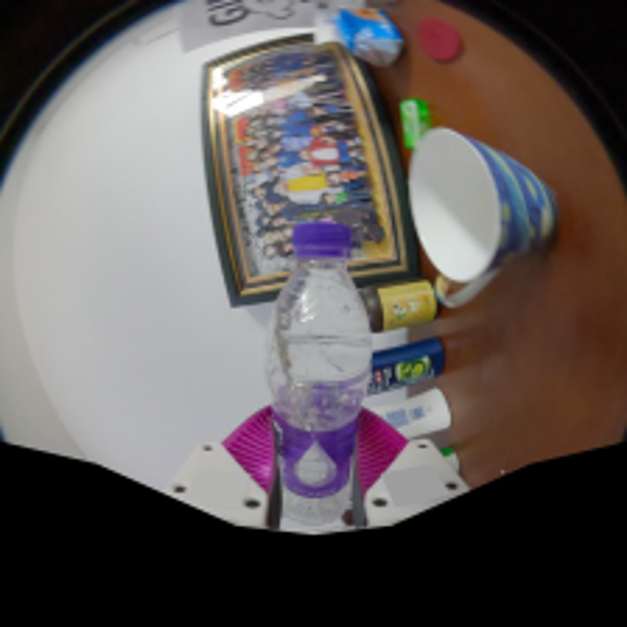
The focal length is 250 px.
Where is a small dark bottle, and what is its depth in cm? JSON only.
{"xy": [387, 309], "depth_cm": 33.4}
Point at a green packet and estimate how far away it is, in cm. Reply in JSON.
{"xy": [415, 116], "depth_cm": 21.4}
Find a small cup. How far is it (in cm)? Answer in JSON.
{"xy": [474, 208], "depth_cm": 10.5}
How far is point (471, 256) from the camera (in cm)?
11.8
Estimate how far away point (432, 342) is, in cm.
35.9
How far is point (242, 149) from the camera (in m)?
0.36
